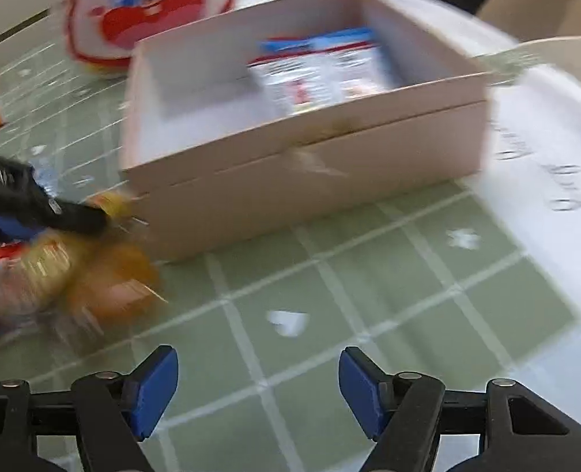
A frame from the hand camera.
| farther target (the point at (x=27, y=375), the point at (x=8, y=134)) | The point at (x=8, y=134). |
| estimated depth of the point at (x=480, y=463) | 58 mm. |
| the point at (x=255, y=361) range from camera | 187 mm. |
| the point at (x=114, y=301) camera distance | 198 mm. |
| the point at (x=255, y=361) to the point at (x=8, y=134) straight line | 430 mm. |
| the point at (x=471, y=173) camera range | 240 mm. |
